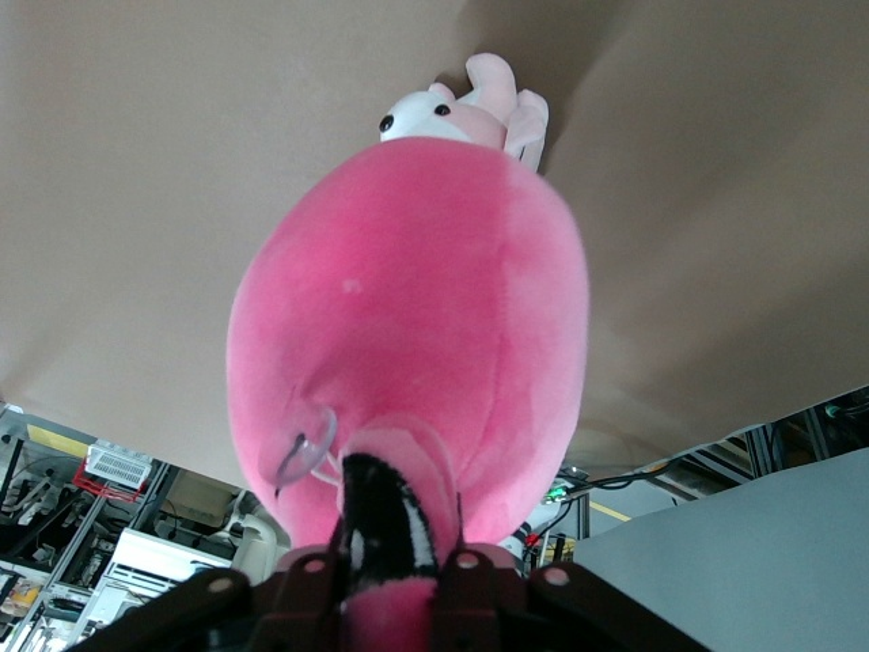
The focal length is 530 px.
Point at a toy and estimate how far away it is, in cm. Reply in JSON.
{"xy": [498, 118], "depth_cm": 42.3}
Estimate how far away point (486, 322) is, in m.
0.150
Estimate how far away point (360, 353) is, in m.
0.148
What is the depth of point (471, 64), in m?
0.460
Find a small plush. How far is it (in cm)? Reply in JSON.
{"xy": [409, 325], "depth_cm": 14.9}
